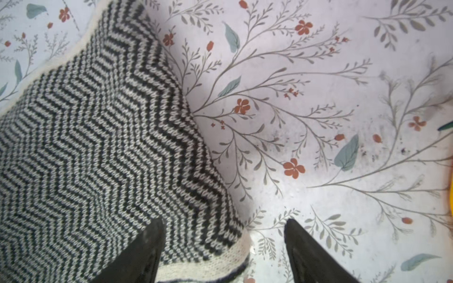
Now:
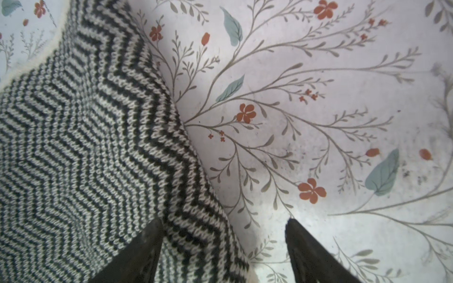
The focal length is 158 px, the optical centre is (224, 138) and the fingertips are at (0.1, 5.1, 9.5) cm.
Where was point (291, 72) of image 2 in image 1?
[278, 75]
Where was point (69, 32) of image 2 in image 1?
[99, 36]
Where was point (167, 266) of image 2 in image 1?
[178, 224]
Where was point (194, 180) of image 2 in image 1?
[201, 154]
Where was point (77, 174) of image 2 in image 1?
[99, 154]
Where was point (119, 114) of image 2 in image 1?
[143, 102]
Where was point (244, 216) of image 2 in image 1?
[240, 191]
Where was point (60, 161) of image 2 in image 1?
[84, 143]
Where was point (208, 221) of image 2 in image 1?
[213, 186]
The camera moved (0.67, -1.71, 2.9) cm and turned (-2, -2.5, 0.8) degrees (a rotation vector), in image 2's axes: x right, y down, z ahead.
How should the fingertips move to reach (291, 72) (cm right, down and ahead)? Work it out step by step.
In image 1: (278, 75)
Lens distortion: small
Corrected for the turn = (278, 75) rotated by (2, 2.5, -0.8) degrees = (286, 67)
Parallax in x = 286 - 291 = -5 px, too small to triangulate
Depth by eye ~ 12.3 cm
Right of the camera ~ 5.2 cm
Down from the camera ~ -4.8 cm
From the fingertips = (right, down, depth) - fingertips = (5.2, -4.8, 12.3) - (0.1, 5.1, 9.5) = (5.1, -9.9, 2.8) cm
Between the fingers? no
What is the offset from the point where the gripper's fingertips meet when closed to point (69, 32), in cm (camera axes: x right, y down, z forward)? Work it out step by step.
In image 1: (99, 36)
Lens distortion: small
Corrected for the turn = (99, 36) rotated by (2, 2.5, -0.8) degrees = (106, 33)
Parallax in x = 106 - 69 = 37 px
Pixels from centre = 106 - 224 = -118 px
Depth = (focal length * move right - pixels from centre * move ahead) / parallax = (158 * 0.67 - (-118) * 2.9) / 37 = (105.86 - (-342.2)) / 37 = 448.06 / 37 = 12.1 cm
Right of the camera ~ -11.9 cm
Down from the camera ~ -7.6 cm
From the fingertips = (right, down, depth) - fingertips = (-11.9, -7.6, 12.1) - (0.1, 5.1, 9.5) = (-12.0, -12.7, 2.6) cm
Between the fingers? no
